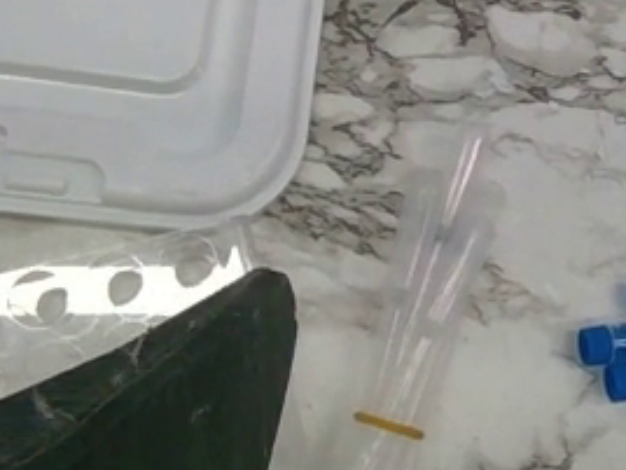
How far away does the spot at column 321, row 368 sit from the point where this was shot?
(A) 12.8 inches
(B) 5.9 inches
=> (A) 12.8 inches
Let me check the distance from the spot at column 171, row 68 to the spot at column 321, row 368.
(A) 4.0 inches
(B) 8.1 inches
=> (A) 4.0 inches
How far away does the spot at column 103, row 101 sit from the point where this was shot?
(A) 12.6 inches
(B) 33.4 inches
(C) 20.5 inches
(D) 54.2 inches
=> (A) 12.6 inches
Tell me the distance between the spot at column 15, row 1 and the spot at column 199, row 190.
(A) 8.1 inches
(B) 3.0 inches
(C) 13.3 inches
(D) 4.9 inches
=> (B) 3.0 inches
